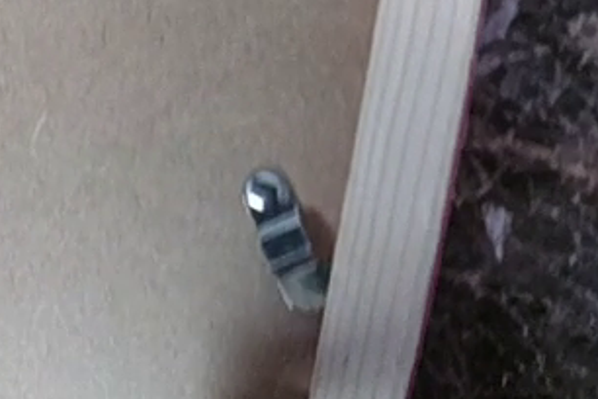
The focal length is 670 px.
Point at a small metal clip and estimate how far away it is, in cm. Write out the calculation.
Position in the image: (272, 204)
Edge pixels: (256, 170), (317, 307)
Size in pixels = sqrt((317 - 256)**2 + (307 - 170)**2) = 150 px
Actual size ~ 2.5 cm
Depth = focal length * actual size / size in pixels = 670 * 2.5 / 150 = 11.2 cm
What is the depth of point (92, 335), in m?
0.115
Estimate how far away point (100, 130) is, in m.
0.116
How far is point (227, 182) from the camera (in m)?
0.112
